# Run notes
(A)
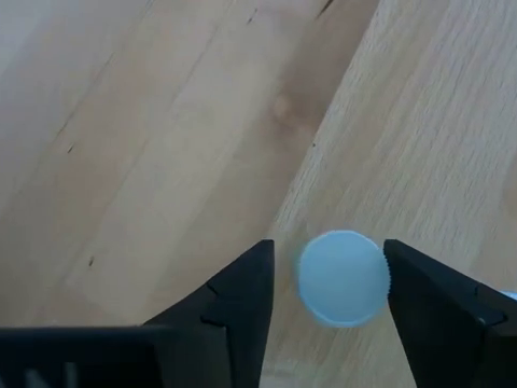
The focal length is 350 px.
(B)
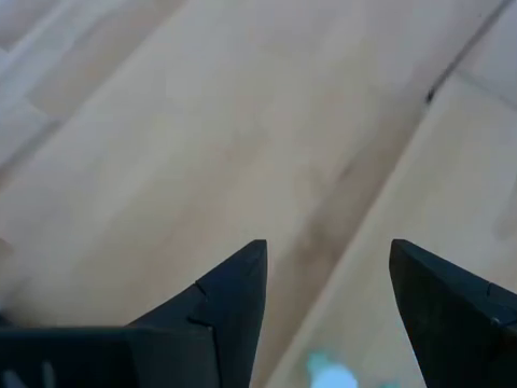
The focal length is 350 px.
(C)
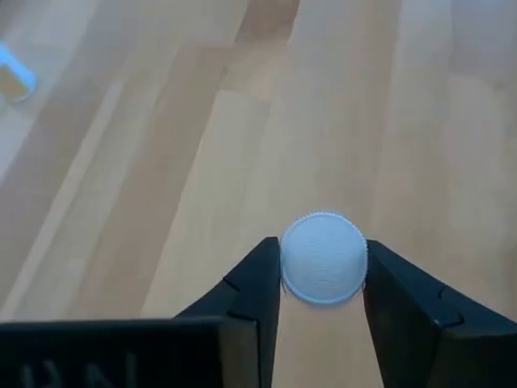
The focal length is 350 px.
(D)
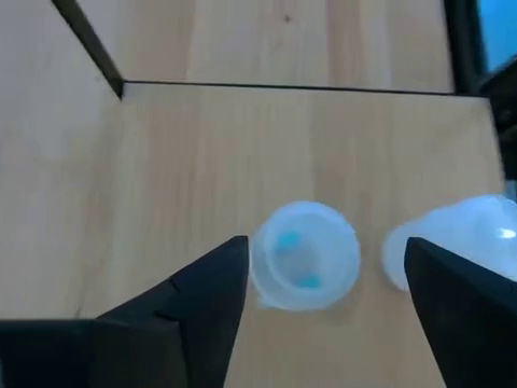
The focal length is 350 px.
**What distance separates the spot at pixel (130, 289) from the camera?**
154 millimeters

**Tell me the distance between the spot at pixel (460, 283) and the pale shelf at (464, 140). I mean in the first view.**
120 millimeters

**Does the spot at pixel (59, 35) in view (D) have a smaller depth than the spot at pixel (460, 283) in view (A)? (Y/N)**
N

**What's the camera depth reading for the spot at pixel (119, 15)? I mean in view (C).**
346 millimeters

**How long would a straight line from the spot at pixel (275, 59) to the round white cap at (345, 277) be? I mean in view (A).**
169 millimeters

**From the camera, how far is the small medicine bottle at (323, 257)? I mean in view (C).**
99 millimeters

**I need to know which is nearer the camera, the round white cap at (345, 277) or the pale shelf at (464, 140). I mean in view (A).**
the round white cap

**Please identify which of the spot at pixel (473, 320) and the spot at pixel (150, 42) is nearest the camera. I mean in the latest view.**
the spot at pixel (473, 320)

